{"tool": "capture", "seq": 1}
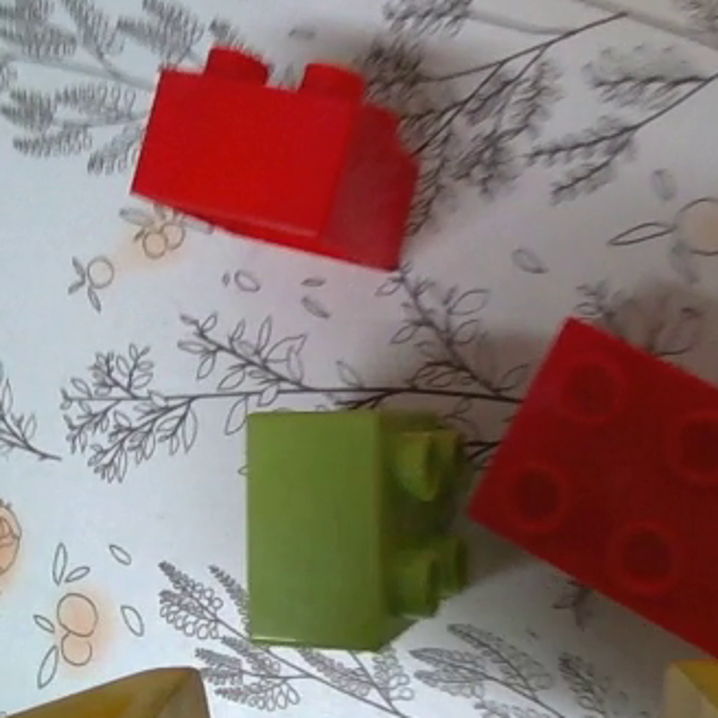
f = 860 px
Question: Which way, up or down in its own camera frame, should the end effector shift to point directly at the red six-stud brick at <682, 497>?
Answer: Up.

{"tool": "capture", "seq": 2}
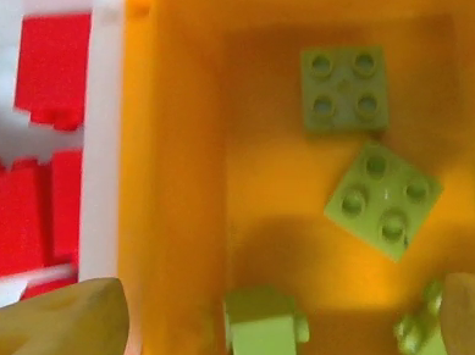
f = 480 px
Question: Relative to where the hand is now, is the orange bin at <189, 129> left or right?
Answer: Left.

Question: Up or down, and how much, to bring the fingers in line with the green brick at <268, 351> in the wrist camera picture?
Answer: 0.054 metres down.

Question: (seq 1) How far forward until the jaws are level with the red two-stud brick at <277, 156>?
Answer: 0.049 metres.

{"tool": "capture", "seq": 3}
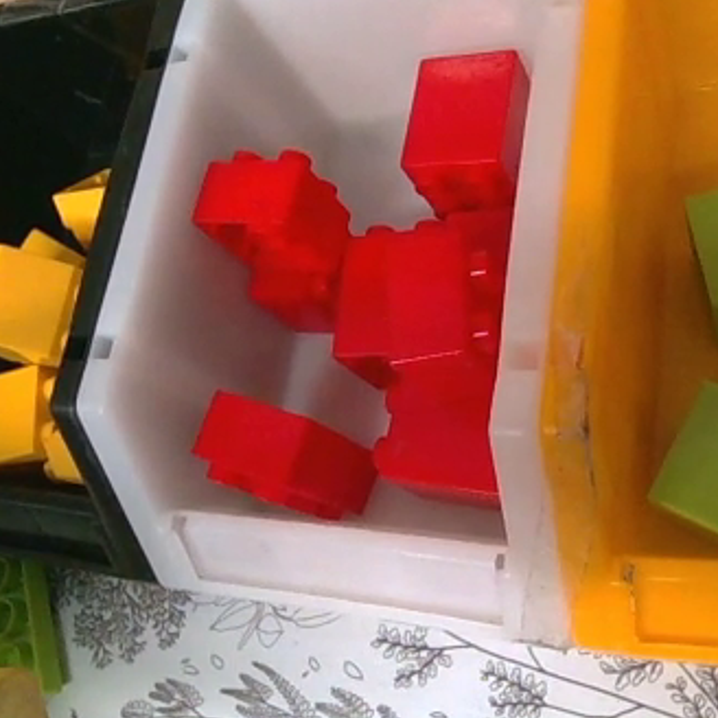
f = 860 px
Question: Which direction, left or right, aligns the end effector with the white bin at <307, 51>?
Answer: Left.

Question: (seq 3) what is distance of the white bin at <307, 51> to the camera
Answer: 0.269 metres.

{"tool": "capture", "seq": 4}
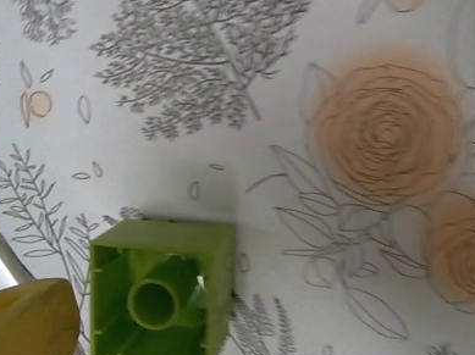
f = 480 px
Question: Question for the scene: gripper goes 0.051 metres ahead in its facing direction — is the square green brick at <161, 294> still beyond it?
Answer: No.

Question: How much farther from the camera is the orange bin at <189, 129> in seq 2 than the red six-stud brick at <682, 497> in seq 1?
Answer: 0.041 metres.

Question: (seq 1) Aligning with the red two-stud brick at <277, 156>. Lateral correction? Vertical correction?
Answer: 0.021 metres left and 0.050 metres up.

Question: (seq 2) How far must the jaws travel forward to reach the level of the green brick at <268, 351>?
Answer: 0.031 metres.

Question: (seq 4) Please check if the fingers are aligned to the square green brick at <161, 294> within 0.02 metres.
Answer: No.

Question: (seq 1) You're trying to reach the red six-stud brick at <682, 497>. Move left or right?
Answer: Right.

